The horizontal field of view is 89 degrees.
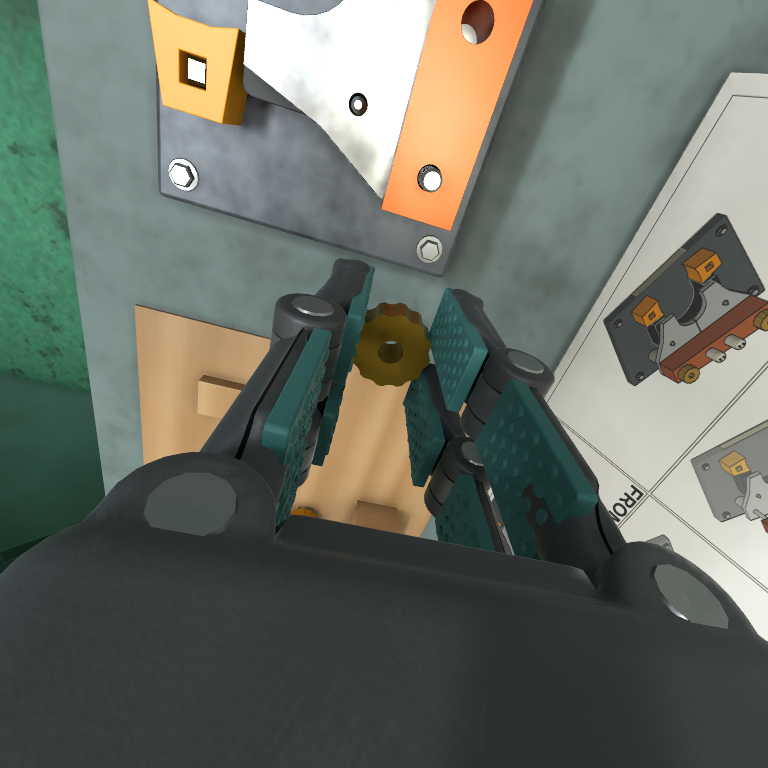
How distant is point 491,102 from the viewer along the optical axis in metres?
0.138

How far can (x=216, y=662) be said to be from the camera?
0.026 meters

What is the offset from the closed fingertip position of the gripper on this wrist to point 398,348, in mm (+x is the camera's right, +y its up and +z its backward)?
(3, 7, -15)

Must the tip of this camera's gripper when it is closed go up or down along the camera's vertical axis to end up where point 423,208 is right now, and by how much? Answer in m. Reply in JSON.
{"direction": "up", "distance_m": 0.064}

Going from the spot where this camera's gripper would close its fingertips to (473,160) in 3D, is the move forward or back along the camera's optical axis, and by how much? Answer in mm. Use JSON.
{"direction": "forward", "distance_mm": 19}

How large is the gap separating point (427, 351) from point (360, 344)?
23 mm

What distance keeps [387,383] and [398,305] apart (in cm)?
2.8

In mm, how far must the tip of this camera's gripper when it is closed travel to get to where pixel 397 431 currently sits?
201

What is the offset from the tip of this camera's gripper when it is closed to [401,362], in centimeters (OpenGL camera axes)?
(0.4, 0.1, -0.7)

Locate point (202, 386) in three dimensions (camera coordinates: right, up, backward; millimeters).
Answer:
(-136, -2, -291)

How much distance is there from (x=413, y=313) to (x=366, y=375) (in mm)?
27

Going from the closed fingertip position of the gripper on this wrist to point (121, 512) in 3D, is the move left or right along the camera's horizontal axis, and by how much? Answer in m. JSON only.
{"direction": "left", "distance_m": 0.026}

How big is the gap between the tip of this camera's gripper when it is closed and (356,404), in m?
0.184

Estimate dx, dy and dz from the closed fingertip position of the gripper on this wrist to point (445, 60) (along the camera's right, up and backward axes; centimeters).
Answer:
(1.9, 10.4, -0.3)

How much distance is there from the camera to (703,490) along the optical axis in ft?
0.714

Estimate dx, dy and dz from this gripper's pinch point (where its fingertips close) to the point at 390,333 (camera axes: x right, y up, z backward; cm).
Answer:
(0.0, 1.0, -0.1)

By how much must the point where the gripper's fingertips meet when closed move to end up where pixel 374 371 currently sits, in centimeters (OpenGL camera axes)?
(-0.6, -0.2, -0.9)

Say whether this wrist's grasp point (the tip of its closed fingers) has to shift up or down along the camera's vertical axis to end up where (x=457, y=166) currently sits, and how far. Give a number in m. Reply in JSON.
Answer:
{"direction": "up", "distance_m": 0.077}

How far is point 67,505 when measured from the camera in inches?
39.35

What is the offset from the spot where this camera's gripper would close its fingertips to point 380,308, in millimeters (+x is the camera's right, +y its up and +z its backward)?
(-3, 19, -3)
